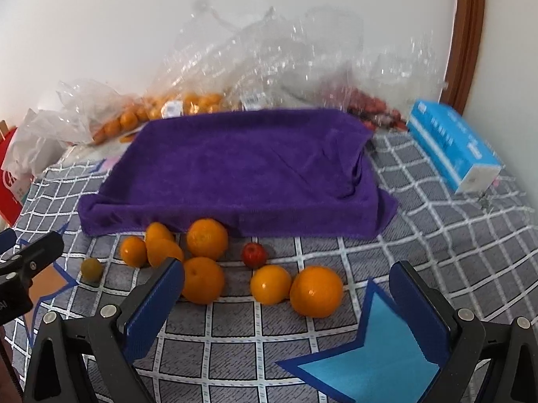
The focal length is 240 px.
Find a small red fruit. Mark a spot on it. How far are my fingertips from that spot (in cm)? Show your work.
Where the fingertips would meet: at (288, 258), depth ≈ 12.9 cm
Small red fruit: at (253, 254), depth ≈ 21.0 cm
Ahead = object depth − fingertip depth = 21.0 − 12.9 = 8.1 cm
Right of the fingertips ≈ -3.0 cm
Down from the fingertips ≈ 2.0 cm
Distance = √(ahead² + right² + down²) = √(8.1² + (-3.0)² + 2.0²) = 8.9 cm
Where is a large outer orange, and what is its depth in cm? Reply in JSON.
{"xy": [316, 292], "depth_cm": 16.6}
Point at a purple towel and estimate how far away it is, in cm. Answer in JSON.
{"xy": [243, 168], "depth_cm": 31.5}
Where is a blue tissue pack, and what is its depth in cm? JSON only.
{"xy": [455, 148], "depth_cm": 26.0}
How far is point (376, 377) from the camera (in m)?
0.135
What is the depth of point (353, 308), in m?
0.184
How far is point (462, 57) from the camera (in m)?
0.407
